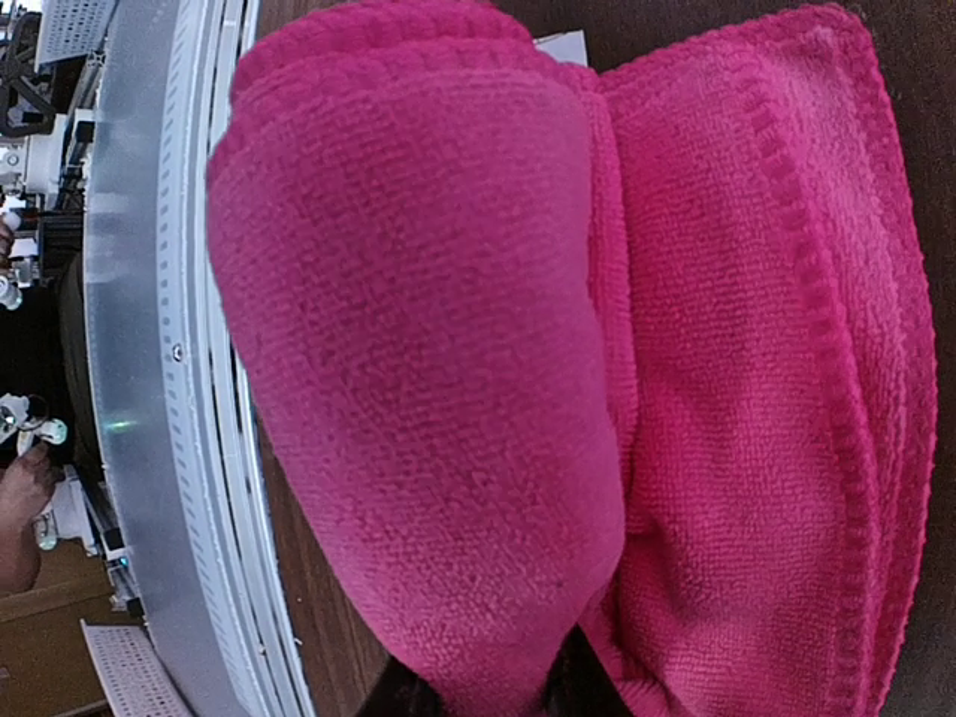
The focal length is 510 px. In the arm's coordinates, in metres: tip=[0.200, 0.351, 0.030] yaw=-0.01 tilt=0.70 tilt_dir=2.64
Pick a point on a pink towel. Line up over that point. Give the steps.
Pink towel: pixel (583, 335)
Spot straight below the gripper: (527, 599)
Gap right in the picture ≈ 0.024 m
Gap up in the picture ≈ 0.060 m
Picture right, in the arm's axes = (cos(yaw), sin(yaw)) = (cos(-0.01), sin(-0.01)) = (1.000, -0.010)
Picture up, in the arm's axes = (-sin(yaw), cos(yaw)) = (0.010, 1.000)
Move = gap right × picture right + gap up × picture up = 0.024 × (1.000, -0.010) + 0.060 × (0.010, 1.000) = (0.025, 0.060) m
Target = tip + move = (0.200, 0.351) + (0.025, 0.060) = (0.225, 0.411) m
Length of the move = √(0.025² + 0.060²) = 0.065 m
Lined up before moving (within 0.02 m)? 0.065 ≥ 0.02, so no
